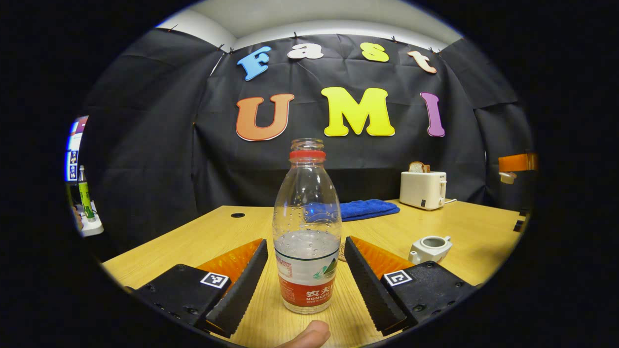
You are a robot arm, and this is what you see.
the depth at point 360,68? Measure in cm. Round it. Around 64 centimeters
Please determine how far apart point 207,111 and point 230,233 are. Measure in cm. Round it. Around 69 centimeters
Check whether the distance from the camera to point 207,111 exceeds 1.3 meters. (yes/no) No
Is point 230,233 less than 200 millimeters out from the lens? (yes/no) No
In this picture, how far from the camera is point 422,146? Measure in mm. Around 609 millimeters
